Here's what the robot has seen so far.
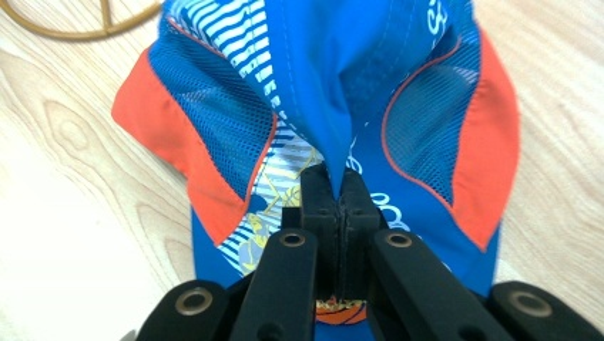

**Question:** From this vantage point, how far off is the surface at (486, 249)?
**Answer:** Maybe 17 cm.

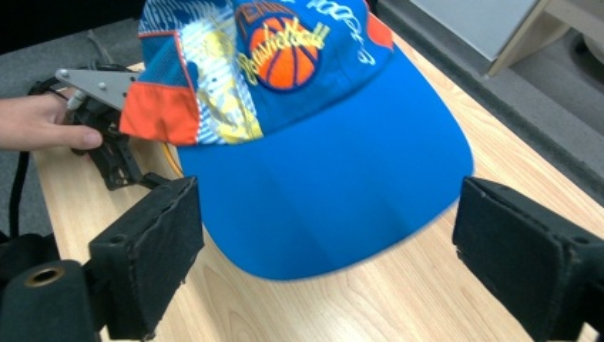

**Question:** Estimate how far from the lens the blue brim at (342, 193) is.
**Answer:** I'd say 14 cm.

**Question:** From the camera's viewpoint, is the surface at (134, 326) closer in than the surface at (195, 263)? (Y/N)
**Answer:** Y

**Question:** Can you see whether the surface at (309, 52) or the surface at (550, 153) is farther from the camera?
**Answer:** The surface at (550, 153), it's more distant.

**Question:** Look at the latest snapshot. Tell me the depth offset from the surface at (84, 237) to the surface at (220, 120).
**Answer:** That's about -19 cm.

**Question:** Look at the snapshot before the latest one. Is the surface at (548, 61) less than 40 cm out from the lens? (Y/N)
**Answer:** Y

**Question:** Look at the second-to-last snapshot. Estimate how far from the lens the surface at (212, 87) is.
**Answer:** Looks like 14 cm.

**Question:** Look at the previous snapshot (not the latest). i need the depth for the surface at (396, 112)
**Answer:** 15 cm.

